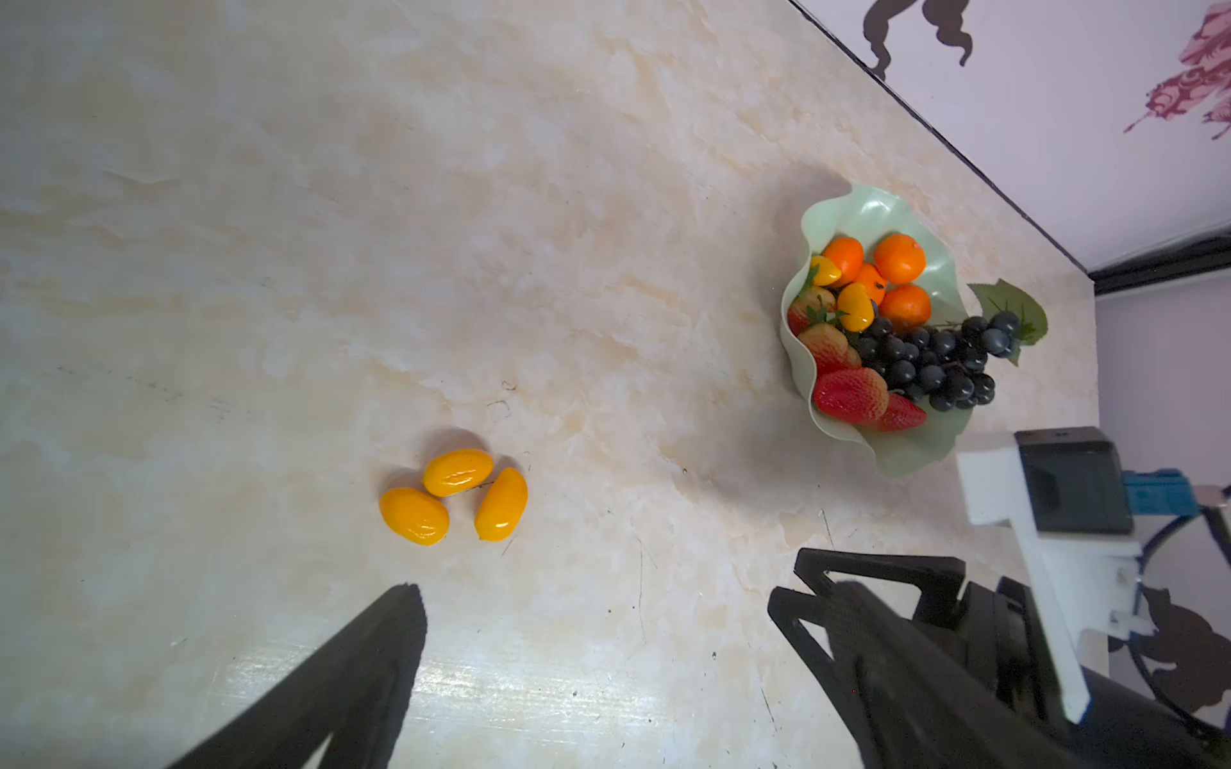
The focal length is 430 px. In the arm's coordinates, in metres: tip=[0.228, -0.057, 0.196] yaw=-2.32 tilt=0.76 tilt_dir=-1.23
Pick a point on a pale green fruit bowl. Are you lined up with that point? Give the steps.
Pale green fruit bowl: at (866, 212)
Where the gripper would land if lowered vertically: (499, 518)
Offset right in the picture: about 0.298 m
Offset up in the picture: about 0.228 m
Picture right, in the arm's axes = (cos(yaw), sin(yaw)) = (cos(-2.32), sin(-2.32)) = (-0.681, -0.732)
Picture up, in the arm's axes = (-sin(yaw), cos(yaw)) = (0.732, -0.681)
Move = offset right * picture right + offset up * picture up = 0.298 * (-0.681, -0.732) + 0.228 * (0.732, -0.681) = (-0.036, -0.373) m
Target = tip + move = (0.228, -0.057) + (-0.036, -0.373) = (0.192, -0.430) m
Length of the move = sqrt((-0.036)^2 + (-0.373)^2) = 0.375 m
Lined up (within 0.02 m)? 0.375 >= 0.02, so no
